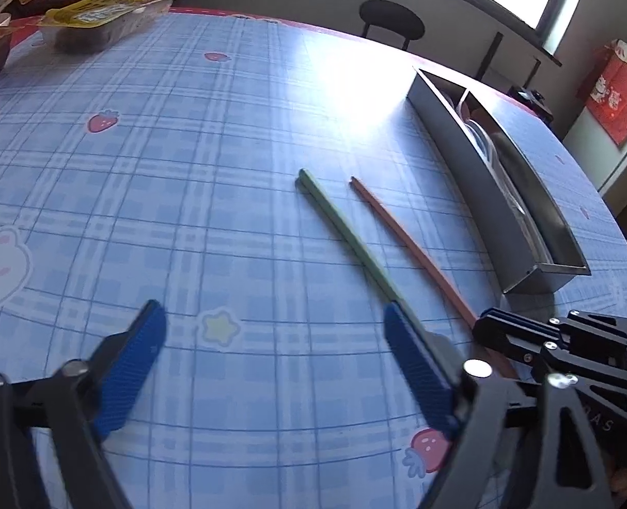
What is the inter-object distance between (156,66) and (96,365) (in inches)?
11.68

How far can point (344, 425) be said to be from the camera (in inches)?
4.97

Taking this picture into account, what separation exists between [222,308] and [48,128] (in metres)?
0.195

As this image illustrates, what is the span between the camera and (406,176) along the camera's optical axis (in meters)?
0.244

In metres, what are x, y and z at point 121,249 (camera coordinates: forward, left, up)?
(0.139, 0.095, 0.001)

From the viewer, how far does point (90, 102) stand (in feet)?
0.624

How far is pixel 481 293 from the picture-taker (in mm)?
195

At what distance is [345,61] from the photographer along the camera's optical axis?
0.365m

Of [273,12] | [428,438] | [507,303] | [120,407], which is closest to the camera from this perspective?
[120,407]

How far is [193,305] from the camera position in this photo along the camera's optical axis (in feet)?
0.449

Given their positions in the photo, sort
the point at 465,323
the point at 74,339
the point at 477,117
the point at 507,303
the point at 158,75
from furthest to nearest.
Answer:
the point at 477,117
the point at 158,75
the point at 507,303
the point at 465,323
the point at 74,339

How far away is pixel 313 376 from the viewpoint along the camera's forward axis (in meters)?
0.136

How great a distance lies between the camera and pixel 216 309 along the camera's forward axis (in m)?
0.139

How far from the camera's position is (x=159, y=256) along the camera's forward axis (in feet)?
0.472

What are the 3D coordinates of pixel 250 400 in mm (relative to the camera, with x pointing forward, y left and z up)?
(121, 25, -62)

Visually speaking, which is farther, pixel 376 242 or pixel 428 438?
pixel 376 242

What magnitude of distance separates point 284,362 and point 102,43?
362mm

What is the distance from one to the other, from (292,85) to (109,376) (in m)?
0.296

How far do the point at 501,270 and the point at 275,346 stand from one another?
0.171 metres

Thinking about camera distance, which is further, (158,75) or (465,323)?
(158,75)

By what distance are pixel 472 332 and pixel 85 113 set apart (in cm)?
31.2

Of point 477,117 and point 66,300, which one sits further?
point 477,117

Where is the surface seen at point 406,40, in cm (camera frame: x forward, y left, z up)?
(91.9, -36.2, 75.1)
